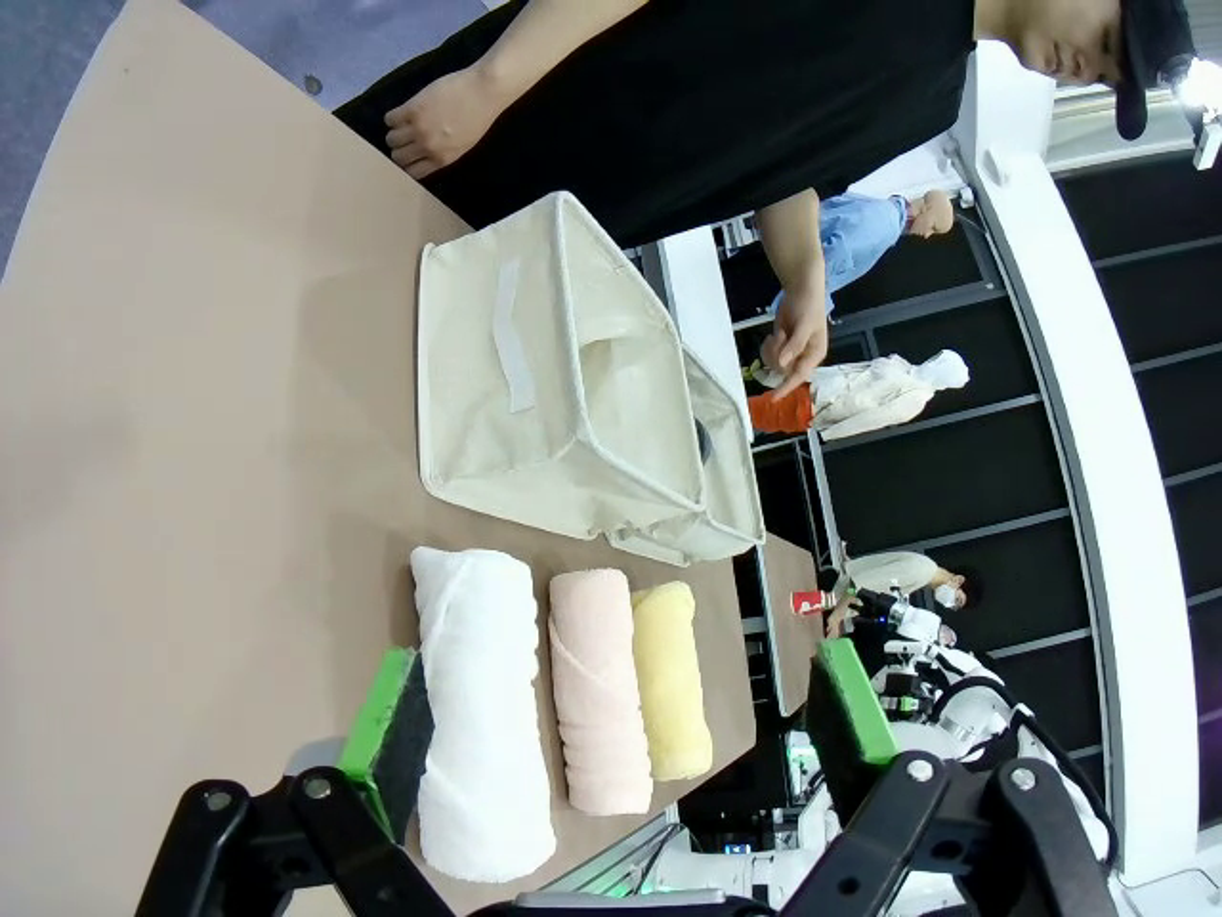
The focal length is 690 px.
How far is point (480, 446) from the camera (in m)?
0.485
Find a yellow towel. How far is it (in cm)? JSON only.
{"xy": [663, 612], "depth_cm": 71.6}
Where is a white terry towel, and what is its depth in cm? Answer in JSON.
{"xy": [485, 791], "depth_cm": 36.7}
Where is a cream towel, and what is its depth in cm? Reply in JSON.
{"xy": [596, 688], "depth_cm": 55.3}
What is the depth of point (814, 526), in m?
3.784
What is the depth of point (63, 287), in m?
0.246
